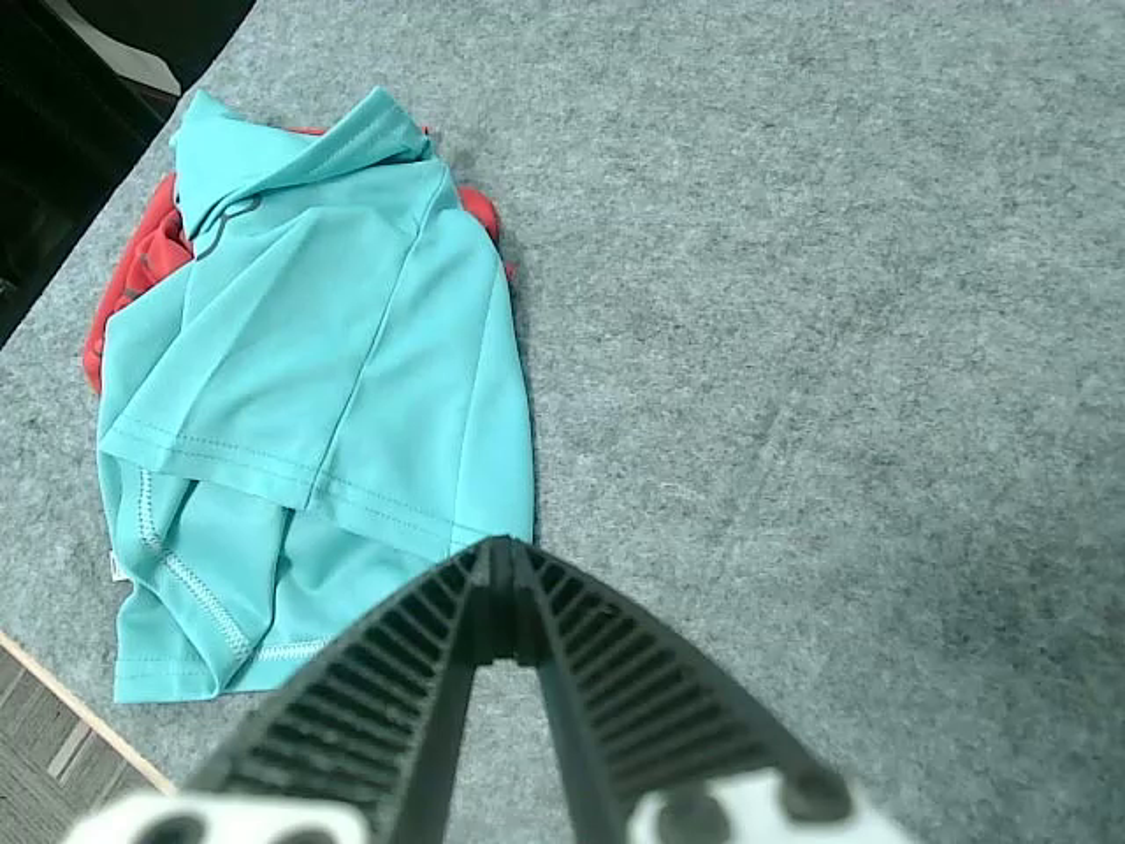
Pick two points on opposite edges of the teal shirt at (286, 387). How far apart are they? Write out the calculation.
Real size ≈ 17.1 cm
Endpoints: (98, 405), (520, 366)
Apparent size = sqrt((520 - 98)^2 + (405 - 366)^2) = 424 px
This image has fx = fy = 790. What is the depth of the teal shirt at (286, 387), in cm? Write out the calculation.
Depth = focal length * real size / apparent size = 790 * 17.1 / 424 = 31.9 cm
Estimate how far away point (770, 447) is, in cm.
30.3
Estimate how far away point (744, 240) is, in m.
0.334
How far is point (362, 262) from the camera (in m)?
0.331
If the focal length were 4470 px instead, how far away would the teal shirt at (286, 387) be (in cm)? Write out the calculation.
Depth = focal length * real size / apparent size = 4470 * 17.1 / 424 = 180.3 cm
